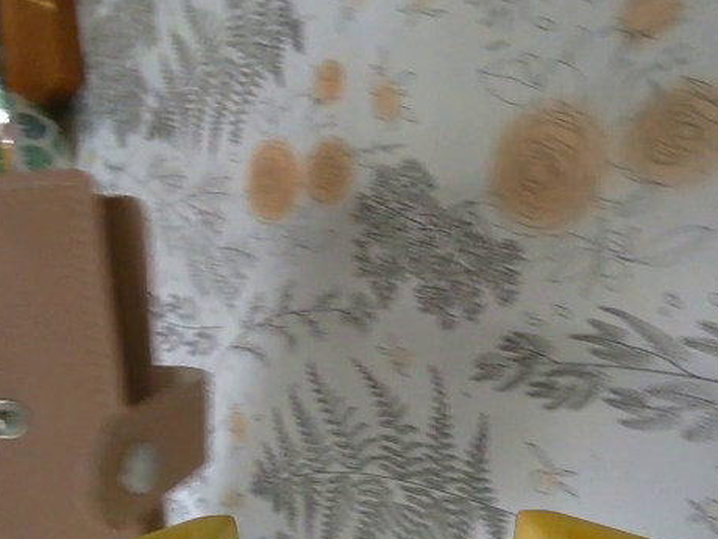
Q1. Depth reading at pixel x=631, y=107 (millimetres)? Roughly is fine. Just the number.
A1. 183

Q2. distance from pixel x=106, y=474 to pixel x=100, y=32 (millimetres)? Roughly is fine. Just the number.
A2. 426

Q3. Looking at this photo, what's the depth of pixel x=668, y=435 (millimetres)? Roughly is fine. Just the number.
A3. 172

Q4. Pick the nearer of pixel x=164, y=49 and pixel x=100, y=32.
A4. pixel x=164, y=49

